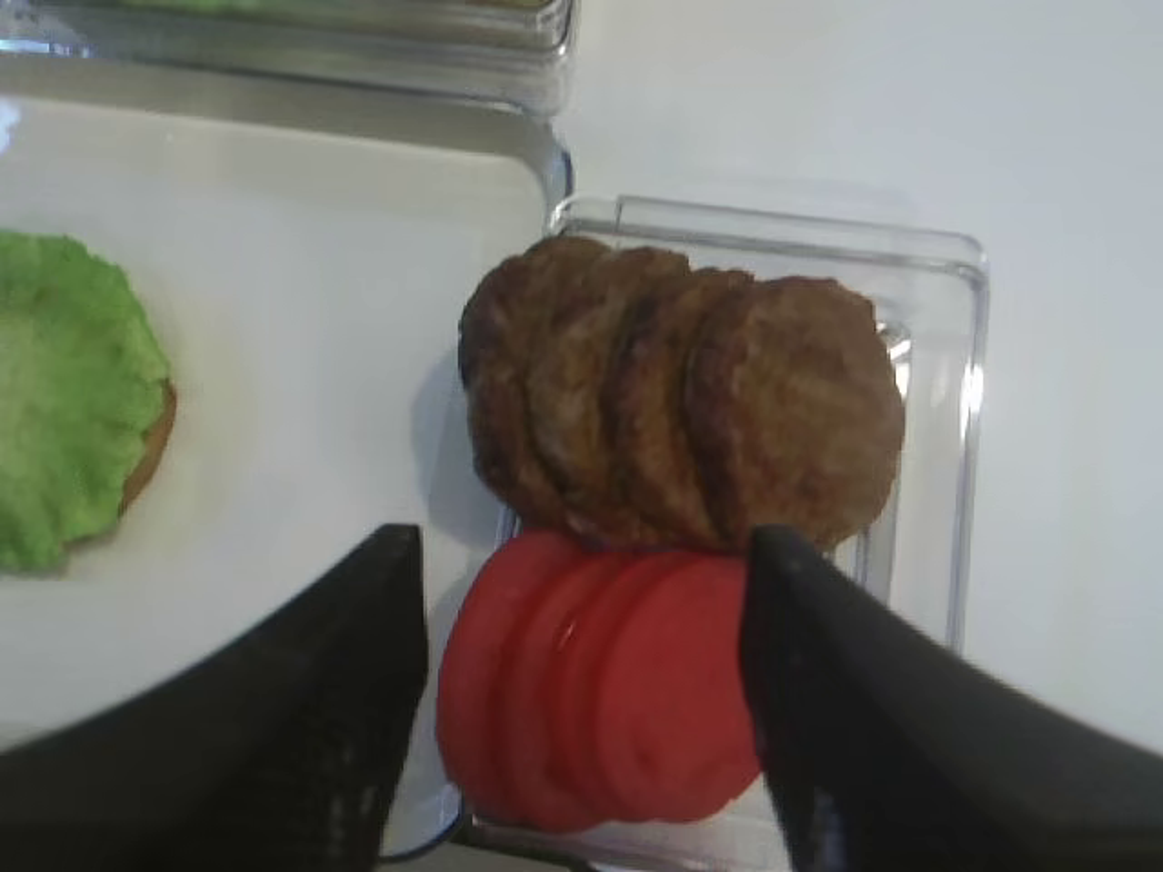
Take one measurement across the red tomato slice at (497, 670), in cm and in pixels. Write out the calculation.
Actual span ~ 7.2 cm
Edge pixels: (465, 795), (533, 533)
Apparent span = sqrt((533 - 465)**2 + (795 - 533)**2) = 271 px
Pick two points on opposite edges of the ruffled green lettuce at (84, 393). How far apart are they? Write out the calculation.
Actual span ~ 9.7 cm
Edge pixels: (84, 247), (84, 536)
Apparent span = 536 - 247 = 289 px
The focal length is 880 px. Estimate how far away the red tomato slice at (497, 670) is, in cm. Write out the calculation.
Depth = focal length * actual span / apparent span = 880 * 7.2 / 271 = 23.4 cm
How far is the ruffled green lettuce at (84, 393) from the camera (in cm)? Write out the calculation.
Depth = focal length * actual span / apparent span = 880 * 9.7 / 289 = 29.5 cm
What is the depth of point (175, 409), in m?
0.316
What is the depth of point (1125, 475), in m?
0.304
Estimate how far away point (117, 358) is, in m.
0.297
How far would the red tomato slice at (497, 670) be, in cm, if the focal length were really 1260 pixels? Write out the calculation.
Depth = focal length * actual span / apparent span = 1260 * 7.2 / 271 = 33.5 cm
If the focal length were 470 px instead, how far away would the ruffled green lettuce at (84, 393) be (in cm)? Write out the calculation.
Depth = focal length * actual span / apparent span = 470 * 9.7 / 289 = 15.8 cm
